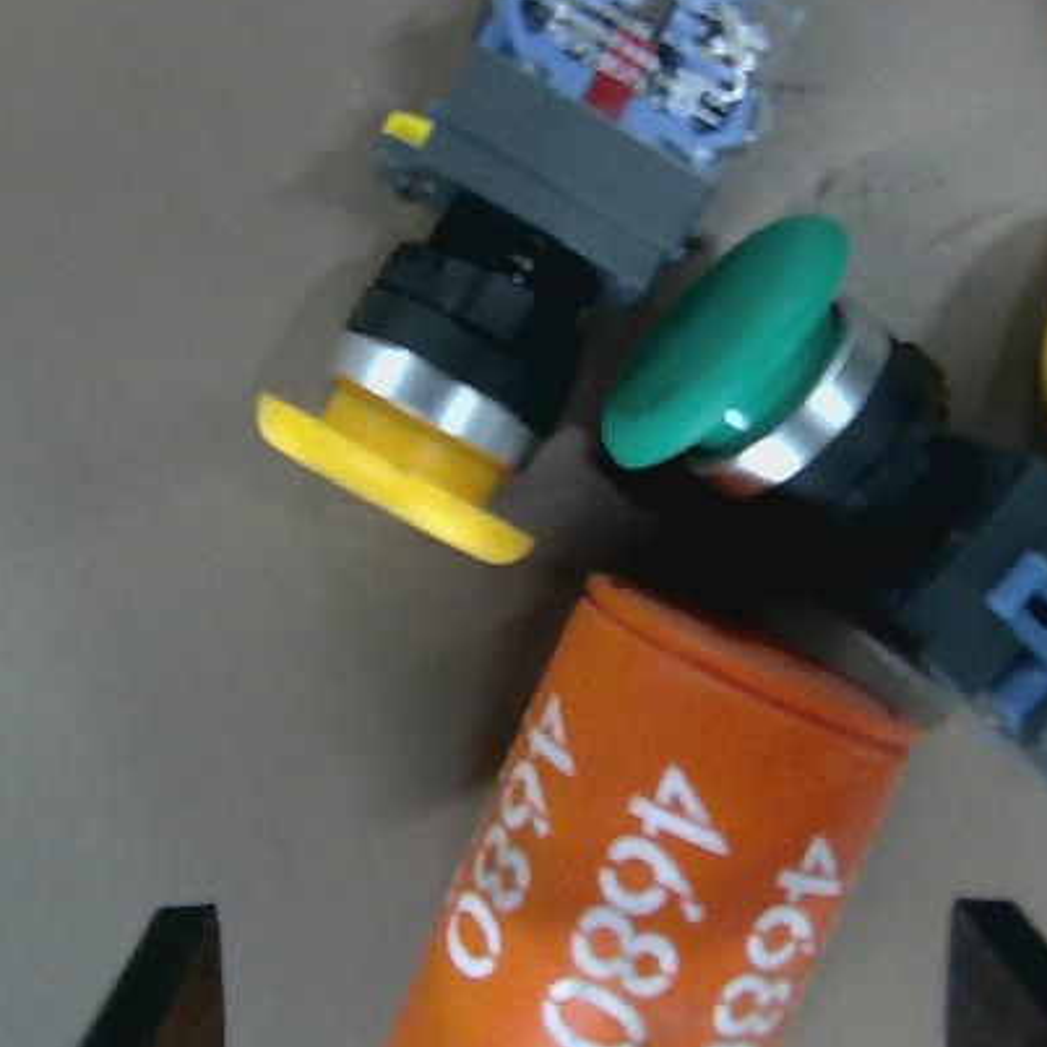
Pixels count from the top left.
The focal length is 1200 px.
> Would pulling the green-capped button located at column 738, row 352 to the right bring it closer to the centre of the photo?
No.
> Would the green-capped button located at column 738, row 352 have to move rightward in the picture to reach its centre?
No.
